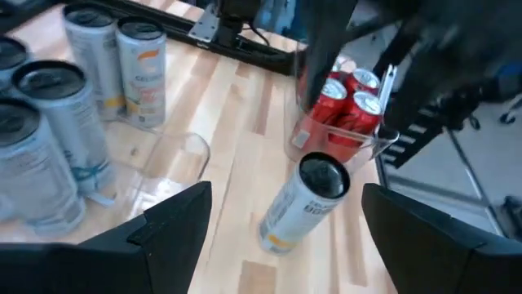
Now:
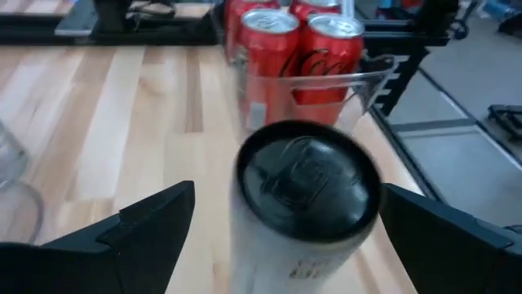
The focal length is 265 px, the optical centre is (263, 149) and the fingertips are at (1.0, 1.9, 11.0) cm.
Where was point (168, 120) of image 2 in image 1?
[244, 120]
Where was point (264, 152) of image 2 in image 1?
[307, 162]
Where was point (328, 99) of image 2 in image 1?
[348, 143]
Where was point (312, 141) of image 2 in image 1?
[330, 164]
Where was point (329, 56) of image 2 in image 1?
[358, 120]
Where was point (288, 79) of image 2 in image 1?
[327, 126]
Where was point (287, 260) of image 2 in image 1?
[306, 200]
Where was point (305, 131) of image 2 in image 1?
[328, 159]
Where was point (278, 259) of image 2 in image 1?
[302, 199]
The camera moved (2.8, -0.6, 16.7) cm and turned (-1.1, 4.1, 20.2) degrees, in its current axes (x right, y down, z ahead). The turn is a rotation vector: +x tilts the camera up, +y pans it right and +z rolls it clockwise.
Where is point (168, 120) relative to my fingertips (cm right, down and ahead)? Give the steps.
Match in image 1: (244, 120)
Lens distortion: small
Without the rotation = (244, 120) rotated by (1.1, -4.1, -20.2) degrees = (215, 126)
Disparity in x = 215 - 168 = 47 px
Pixels from centre = 215 - 263 = -48 px
Depth = (focal length * move right - pixels from centre * move ahead) / disparity = (265 * 2.8 - (-48) * 16.7) / 47 = (742 - (-801.6)) / 47 = 1543.6 / 47 = 32.8 cm
Right of the camera = (x - centre x) * depth / focal length = (168 - 263) * 32.8 / 265 = -11.8 cm
Down from the camera = (y - centre y) * depth / focal length = (120 - 149) * 32.8 / 265 = -3.6 cm
Offset = (right, down, depth) - fingertips = (-11.8, -3.6, 32.8) - (1.0, 1.9, 11.0) = (-12.8, -5.5, 21.8) cm
Would the fingertips close on that exact spot? no
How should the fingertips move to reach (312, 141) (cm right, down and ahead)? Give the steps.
Match in image 1: (330, 164)
Lens distortion: small
Without the rotation = (330, 164) rotated by (1.1, -4.1, -20.2) degrees = (311, 138)
Disparity in y = 138 - 141 = -3 px, too small to triangulate
Depth by eye ~ 11.2 cm
Right of the camera = (x - centre x) * depth / focal length = (312 - 263) * 11.2 / 265 = 2.1 cm
Down from the camera = (y - centre y) * depth / focal length = (141 - 149) * 11.2 / 265 = -0.3 cm
Offset = (right, down, depth) - fingertips = (2.1, -0.3, 11.2) - (1.0, 1.9, 11.0) = (1.1, -2.2, 0.2) cm
Would the fingertips close on that exact spot? no
